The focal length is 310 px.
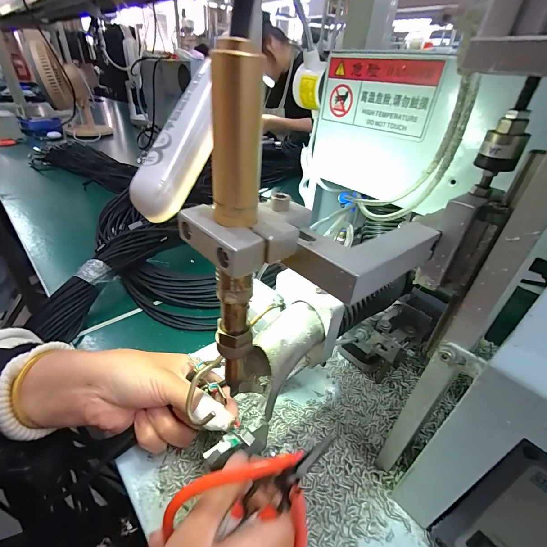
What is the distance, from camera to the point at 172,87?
1.222 meters

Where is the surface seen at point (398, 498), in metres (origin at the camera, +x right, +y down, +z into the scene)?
(0.091, 0.165, 0.221)

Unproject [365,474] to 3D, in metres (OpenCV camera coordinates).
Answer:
(0.071, 0.156, 0.233)

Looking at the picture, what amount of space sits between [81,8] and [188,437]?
194.4 cm

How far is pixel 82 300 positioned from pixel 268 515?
327 mm

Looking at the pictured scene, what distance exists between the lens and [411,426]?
0.648 ft

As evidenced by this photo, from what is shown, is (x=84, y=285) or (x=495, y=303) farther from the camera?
(x=84, y=285)

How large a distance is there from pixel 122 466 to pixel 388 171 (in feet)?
1.036

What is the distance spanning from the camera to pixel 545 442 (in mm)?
134

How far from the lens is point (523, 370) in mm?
135

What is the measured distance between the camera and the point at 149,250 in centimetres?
43.0

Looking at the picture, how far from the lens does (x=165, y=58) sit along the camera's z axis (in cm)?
116.4

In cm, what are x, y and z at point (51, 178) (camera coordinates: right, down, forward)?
(-105.1, -44.5, 142.4)

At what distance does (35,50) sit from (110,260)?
1317 millimetres

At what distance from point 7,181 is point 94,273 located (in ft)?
4.608

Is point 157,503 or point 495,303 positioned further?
point 157,503

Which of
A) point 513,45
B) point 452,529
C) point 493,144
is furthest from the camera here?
point 452,529

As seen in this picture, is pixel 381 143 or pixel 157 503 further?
pixel 381 143

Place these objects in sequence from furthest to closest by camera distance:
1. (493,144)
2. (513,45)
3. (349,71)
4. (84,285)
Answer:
(84,285) > (349,71) > (493,144) > (513,45)

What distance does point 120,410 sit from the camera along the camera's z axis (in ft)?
0.686

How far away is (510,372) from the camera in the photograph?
0.450ft

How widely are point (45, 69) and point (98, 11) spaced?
35.1cm

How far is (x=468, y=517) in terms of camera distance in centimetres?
18.5
